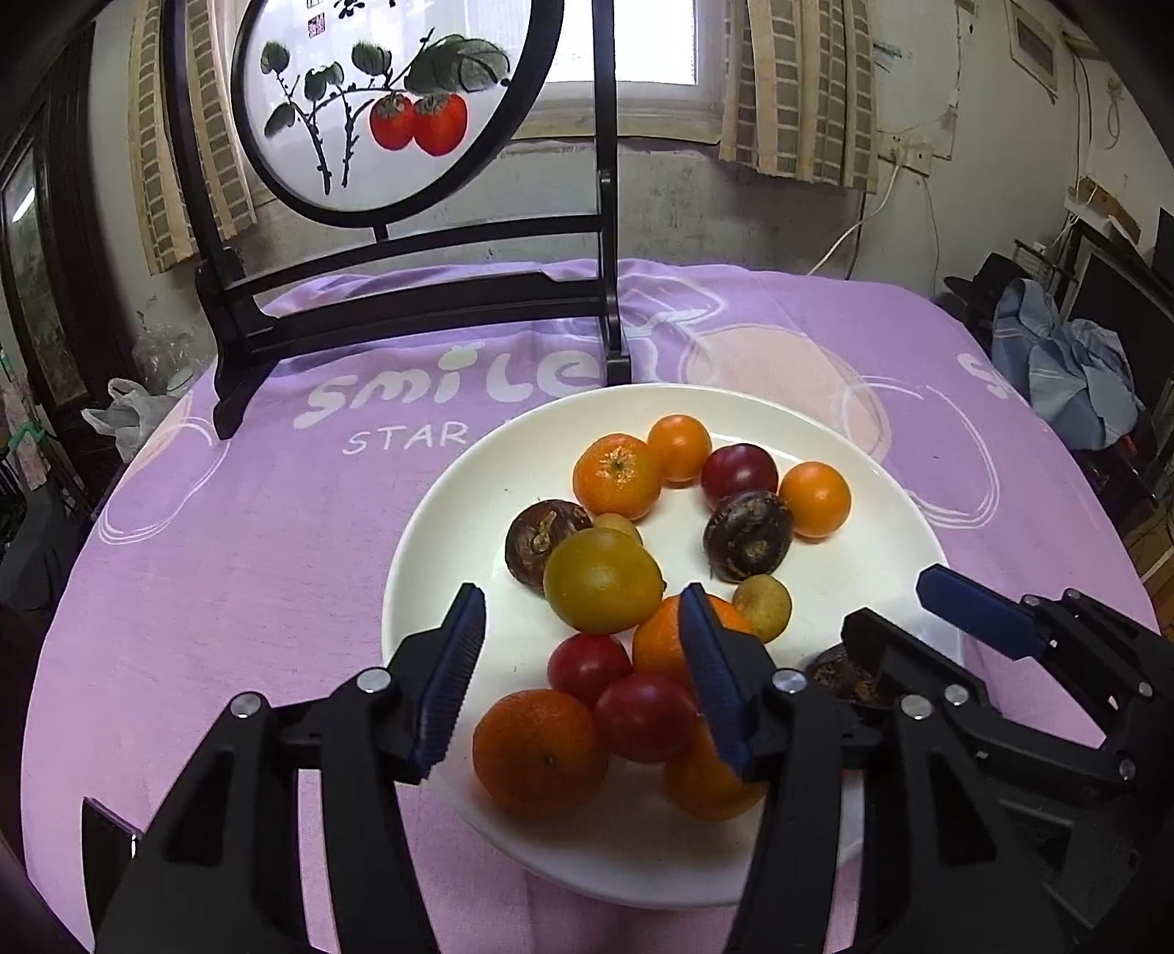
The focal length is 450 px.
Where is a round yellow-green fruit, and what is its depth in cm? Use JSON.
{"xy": [602, 580], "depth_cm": 14.3}
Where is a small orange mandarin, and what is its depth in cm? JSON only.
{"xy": [540, 753], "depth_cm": 11.5}
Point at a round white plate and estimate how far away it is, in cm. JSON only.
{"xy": [441, 558], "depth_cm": 19.5}
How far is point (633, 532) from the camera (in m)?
0.20
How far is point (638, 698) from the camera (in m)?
0.12
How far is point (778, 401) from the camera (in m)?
0.28
